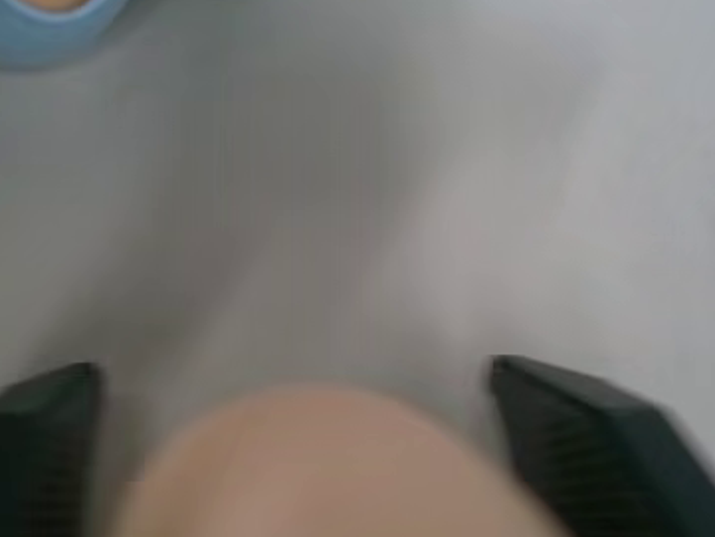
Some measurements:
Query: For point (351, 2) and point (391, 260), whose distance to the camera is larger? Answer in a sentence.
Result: Between point (351, 2) and point (391, 260), the more distant from the lens is point (351, 2).
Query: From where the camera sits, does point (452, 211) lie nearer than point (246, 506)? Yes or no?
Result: No.
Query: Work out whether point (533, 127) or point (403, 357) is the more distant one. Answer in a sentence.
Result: Depth comparison of point (533, 127) and point (403, 357): the farther is point (533, 127).
